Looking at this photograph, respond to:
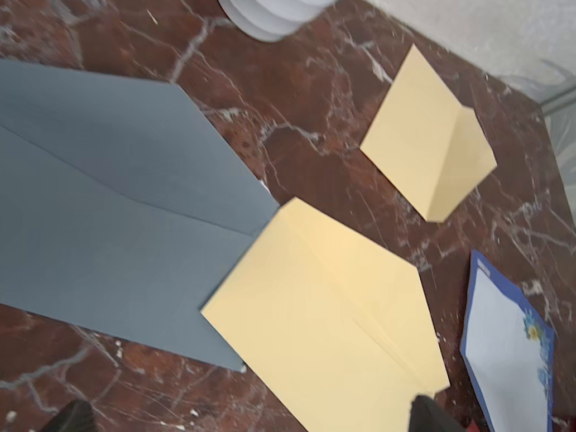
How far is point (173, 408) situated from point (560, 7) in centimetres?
71.7

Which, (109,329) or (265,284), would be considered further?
(265,284)

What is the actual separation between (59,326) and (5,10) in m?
0.201

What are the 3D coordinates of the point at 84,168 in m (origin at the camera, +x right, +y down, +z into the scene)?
(-0.136, -0.029, 0.236)

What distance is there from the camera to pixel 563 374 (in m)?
0.518

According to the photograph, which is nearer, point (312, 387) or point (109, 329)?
point (109, 329)

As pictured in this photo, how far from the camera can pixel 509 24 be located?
0.612m

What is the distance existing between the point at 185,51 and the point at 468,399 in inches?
16.21

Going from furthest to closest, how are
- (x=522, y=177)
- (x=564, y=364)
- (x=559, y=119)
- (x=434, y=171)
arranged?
(x=559, y=119), (x=522, y=177), (x=564, y=364), (x=434, y=171)

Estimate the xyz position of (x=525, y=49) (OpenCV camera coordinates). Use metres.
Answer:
(0.392, -0.262, 0.662)

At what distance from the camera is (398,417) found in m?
0.338

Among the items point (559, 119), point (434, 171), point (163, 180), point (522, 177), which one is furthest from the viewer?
point (559, 119)

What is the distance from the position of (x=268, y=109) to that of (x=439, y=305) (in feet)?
0.850

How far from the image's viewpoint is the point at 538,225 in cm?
59.9

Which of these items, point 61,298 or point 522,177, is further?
point 522,177

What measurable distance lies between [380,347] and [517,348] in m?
0.225

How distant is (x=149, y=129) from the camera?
0.270 m

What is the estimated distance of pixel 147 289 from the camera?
0.789 ft

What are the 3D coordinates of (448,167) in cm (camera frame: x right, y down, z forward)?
(19.3, -5.7, 48.2)

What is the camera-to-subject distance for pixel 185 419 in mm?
235

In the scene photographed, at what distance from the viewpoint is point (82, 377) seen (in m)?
0.208

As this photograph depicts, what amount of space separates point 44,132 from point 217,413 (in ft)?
0.677

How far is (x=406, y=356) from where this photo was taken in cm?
36.3
